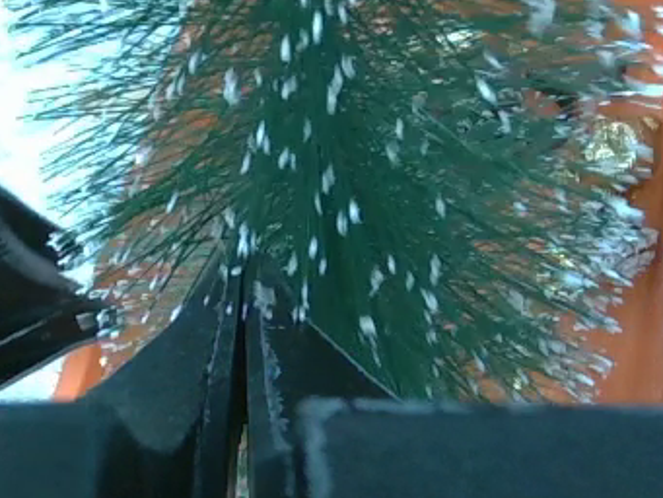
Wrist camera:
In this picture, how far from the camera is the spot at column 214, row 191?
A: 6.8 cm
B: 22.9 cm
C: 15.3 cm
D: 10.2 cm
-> C: 15.3 cm
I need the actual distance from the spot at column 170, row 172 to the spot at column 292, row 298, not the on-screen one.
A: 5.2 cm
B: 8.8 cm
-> A: 5.2 cm
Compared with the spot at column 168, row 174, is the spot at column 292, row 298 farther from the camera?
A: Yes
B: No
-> B: No
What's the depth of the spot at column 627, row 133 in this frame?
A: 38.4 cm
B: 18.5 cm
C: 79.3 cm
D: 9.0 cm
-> A: 38.4 cm
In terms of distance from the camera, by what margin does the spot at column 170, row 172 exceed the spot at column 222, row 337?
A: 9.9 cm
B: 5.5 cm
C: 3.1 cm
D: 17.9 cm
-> B: 5.5 cm
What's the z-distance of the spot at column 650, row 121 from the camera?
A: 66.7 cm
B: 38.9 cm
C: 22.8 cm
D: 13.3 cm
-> B: 38.9 cm
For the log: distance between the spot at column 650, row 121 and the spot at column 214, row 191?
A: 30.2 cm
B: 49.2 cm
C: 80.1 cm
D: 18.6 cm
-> A: 30.2 cm
